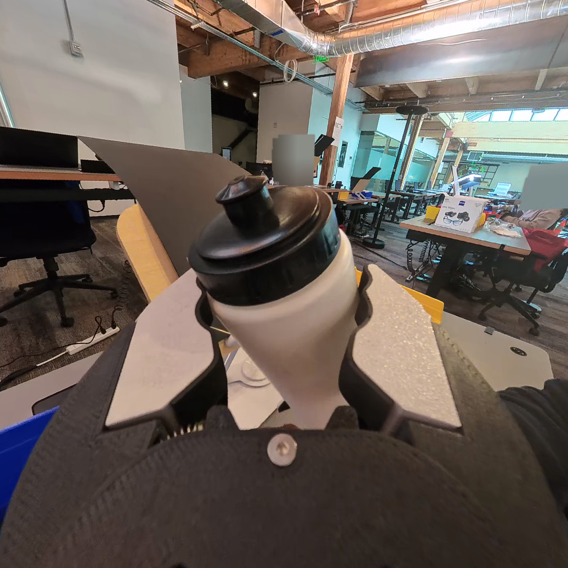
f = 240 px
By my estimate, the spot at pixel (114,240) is ten feet from the camera.
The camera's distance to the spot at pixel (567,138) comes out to sixteen feet.
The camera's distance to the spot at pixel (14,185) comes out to four feet.
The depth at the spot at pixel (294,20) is eleven feet.
